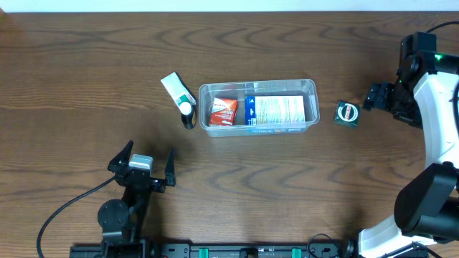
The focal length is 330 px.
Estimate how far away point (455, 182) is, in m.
0.42
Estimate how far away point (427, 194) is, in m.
0.44
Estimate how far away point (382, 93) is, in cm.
73.2
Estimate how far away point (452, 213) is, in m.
0.46
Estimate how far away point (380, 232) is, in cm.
60.4
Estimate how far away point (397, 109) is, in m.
0.70
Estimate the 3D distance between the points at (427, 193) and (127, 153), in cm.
59.0
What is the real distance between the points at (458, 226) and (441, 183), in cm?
8.5
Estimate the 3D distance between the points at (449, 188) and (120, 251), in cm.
56.3
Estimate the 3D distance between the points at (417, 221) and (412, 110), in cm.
32.8
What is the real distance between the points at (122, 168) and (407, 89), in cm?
59.0
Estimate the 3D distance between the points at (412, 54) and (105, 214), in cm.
64.2
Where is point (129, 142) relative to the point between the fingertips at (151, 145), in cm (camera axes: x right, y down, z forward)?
-4.7, -0.7, -1.4
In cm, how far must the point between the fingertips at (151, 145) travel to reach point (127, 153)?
5.8
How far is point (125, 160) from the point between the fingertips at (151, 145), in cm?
6.8
